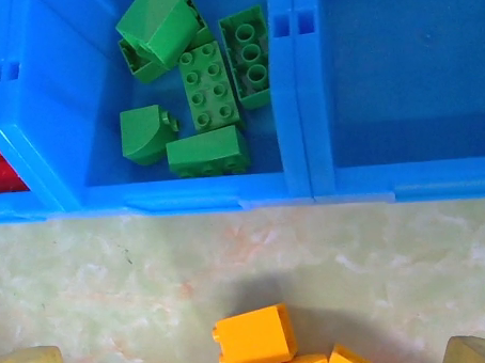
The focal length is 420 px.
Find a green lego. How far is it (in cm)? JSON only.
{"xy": [215, 153], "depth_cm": 26.3}
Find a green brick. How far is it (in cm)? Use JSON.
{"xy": [210, 92], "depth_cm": 28.5}
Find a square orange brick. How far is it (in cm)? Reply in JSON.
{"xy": [255, 340], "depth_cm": 24.0}
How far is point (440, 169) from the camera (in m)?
0.21
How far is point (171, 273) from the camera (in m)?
0.29
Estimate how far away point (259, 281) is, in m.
0.28
